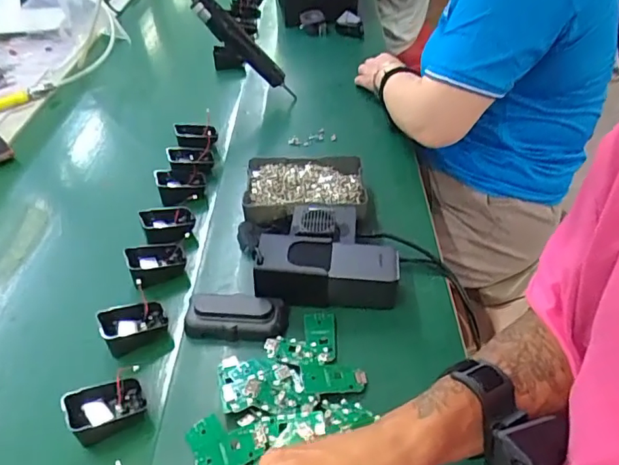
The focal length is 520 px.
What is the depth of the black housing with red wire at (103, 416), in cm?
48.5
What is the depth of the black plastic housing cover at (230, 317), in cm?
55.9
